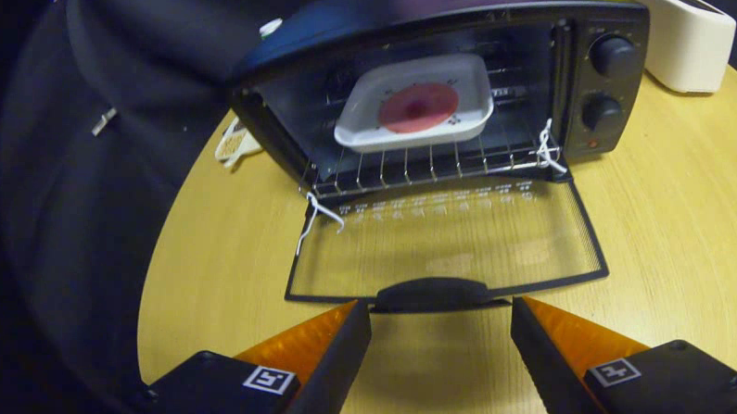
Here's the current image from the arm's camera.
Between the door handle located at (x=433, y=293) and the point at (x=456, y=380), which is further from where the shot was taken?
the door handle located at (x=433, y=293)
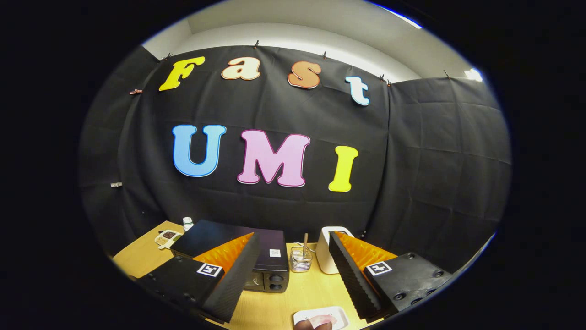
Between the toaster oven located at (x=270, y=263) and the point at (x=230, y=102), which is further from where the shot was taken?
the point at (x=230, y=102)
